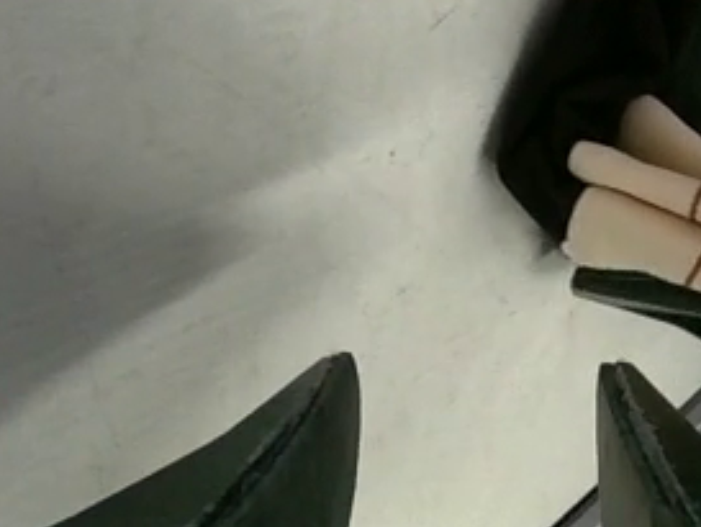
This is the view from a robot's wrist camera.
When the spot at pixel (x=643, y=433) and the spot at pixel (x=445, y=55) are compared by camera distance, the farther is the spot at pixel (x=445, y=55).
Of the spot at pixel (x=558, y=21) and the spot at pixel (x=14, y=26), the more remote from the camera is the spot at pixel (x=558, y=21).
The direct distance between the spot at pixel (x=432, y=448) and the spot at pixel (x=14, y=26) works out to 16.4 centimetres.
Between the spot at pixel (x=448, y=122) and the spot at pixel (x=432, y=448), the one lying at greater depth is the spot at pixel (x=432, y=448).
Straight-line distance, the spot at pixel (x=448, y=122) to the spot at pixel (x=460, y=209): 2.4 centimetres.
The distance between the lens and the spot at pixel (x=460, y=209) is 21.7 centimetres.
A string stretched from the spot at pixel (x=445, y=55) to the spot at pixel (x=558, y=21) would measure 3.4 centimetres.
